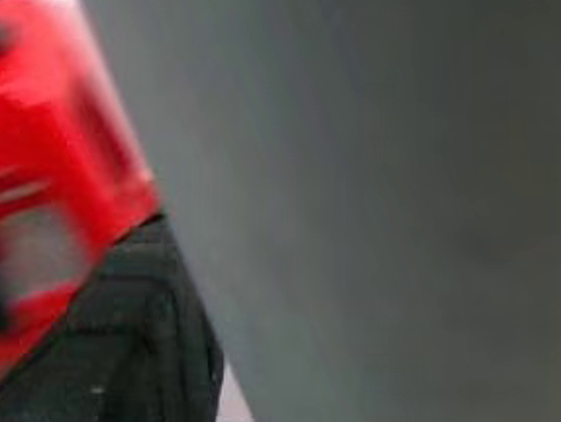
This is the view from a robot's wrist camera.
A string stretched from pixel 367,8 to the leg at 522,97 would measure 9 millimetres.
Of the leg at 522,97 and pixel 161,346, the one sitting further away is pixel 161,346.
Measured from the camera, the closer of pixel 120,362 and pixel 509,216 is pixel 509,216.
Given pixel 81,332 and pixel 367,8, the farther one from the lens is pixel 81,332.
The vector from pixel 187,8 to pixel 161,346 has a length of 39 millimetres.
From the lens, pixel 187,8 is about 43 millimetres away.
The distance between the camera and pixel 191,407 comes out to 81 millimetres.
